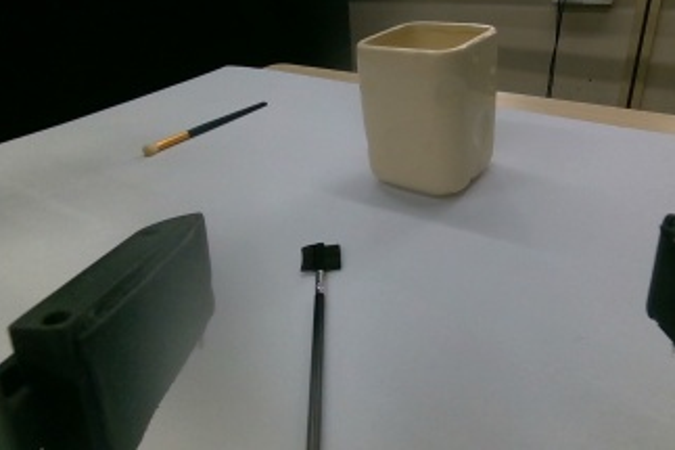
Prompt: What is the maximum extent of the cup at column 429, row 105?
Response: 13.7 cm

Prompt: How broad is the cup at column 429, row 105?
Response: 9.7 cm

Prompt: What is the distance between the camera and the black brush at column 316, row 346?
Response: 22.8 cm

